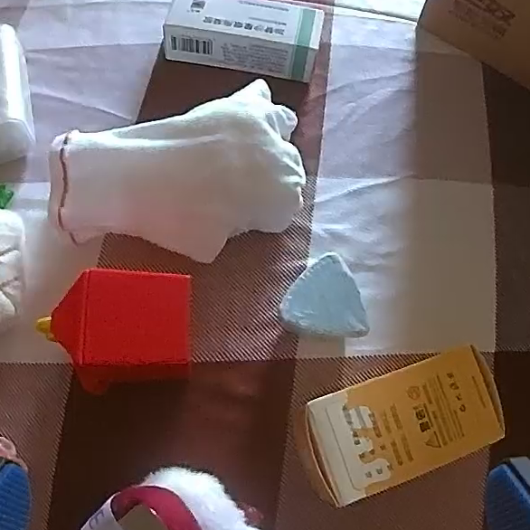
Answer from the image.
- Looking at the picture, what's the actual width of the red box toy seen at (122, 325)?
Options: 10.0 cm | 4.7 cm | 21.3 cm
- 4.7 cm
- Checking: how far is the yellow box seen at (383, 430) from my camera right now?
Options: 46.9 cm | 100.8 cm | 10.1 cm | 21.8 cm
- 21.8 cm
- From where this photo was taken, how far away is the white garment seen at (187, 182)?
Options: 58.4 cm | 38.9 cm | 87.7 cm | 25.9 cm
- 25.9 cm
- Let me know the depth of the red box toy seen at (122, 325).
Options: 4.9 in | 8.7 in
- 8.7 in
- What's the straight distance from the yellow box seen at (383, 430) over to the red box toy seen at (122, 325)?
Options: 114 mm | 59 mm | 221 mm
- 114 mm
